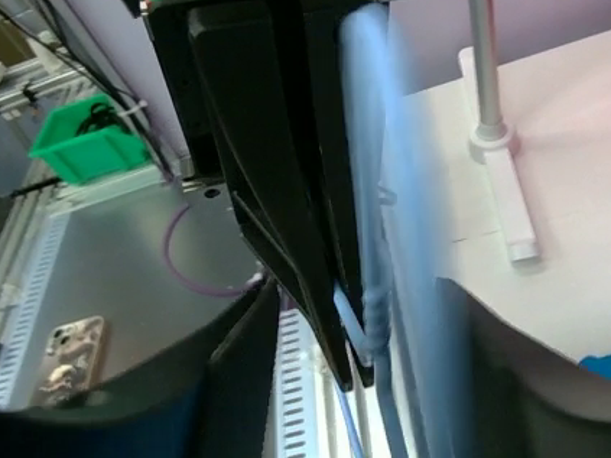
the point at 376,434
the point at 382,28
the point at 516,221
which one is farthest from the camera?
the point at 516,221

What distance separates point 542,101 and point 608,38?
0.480ft

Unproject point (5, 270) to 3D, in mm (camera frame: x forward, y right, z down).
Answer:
(870, -436, 61)

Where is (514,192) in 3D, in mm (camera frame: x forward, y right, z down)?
(585, 224, -39)

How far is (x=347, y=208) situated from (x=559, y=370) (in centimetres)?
9.7

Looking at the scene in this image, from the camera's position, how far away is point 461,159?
669 mm

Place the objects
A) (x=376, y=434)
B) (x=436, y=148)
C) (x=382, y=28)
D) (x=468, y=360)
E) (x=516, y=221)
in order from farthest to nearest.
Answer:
(x=436, y=148), (x=516, y=221), (x=376, y=434), (x=382, y=28), (x=468, y=360)

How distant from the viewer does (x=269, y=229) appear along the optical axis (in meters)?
0.19

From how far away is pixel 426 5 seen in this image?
0.73 meters

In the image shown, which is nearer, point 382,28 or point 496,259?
point 382,28

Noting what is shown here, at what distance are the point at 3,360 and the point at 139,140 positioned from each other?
0.35 m

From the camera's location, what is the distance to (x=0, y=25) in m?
1.83

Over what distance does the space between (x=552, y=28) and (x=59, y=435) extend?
85.6 centimetres

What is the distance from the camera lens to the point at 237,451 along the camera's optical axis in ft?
0.32

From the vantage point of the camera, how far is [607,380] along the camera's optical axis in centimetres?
7.8

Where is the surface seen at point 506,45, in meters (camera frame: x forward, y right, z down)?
(0.776, 0.286, -0.262)

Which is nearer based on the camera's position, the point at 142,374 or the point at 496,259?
the point at 142,374

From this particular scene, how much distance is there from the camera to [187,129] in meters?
0.18

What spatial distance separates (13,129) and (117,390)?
2.74 metres

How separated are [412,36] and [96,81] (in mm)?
430

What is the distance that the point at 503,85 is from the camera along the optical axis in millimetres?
724

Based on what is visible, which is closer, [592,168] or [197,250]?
[592,168]

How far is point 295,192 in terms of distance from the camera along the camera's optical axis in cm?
16.9
